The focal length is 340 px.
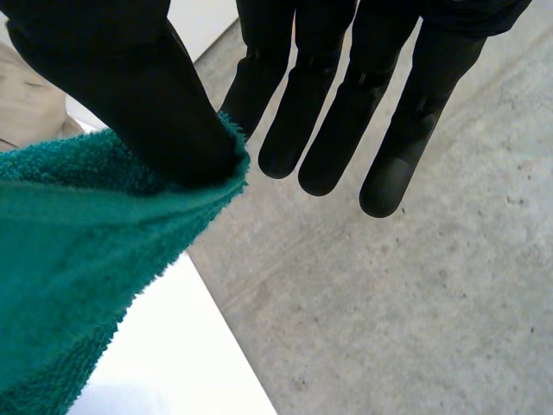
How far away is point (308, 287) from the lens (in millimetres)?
667

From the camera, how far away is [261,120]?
78.8 cm

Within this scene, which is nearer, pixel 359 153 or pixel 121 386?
pixel 121 386

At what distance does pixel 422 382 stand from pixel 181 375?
391mm

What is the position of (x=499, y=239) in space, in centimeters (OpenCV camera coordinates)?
(37.3, 5.8, 55.5)

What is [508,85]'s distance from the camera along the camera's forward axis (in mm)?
601

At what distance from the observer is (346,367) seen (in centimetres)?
60.9

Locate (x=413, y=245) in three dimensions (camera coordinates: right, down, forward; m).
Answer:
(0.250, 0.074, 0.606)

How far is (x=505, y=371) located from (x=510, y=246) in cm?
19.2

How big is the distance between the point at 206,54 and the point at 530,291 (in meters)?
0.87

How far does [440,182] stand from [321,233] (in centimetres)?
23.6

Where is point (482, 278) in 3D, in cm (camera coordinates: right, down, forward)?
(34.3, 12.1, 55.3)

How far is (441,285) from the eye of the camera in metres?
0.58

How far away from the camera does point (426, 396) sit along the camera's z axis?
551mm

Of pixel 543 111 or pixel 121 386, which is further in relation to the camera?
pixel 543 111

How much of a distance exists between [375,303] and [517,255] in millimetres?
240

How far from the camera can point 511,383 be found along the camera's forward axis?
511 mm

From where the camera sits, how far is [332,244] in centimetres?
66.6

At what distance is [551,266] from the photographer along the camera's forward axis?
1.707 ft

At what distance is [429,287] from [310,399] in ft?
0.97
